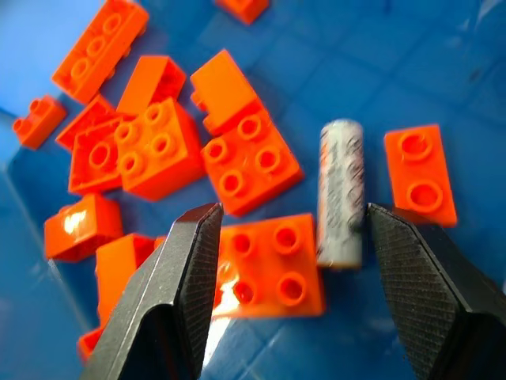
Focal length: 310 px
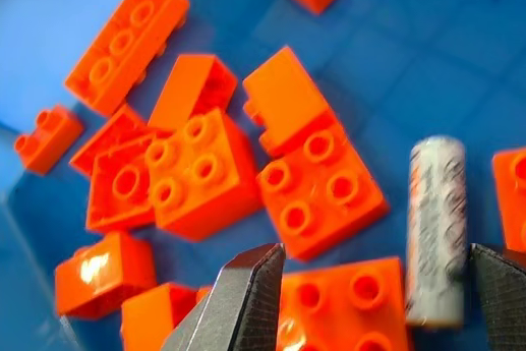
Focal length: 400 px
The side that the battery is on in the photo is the right.
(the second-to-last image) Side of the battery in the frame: right.
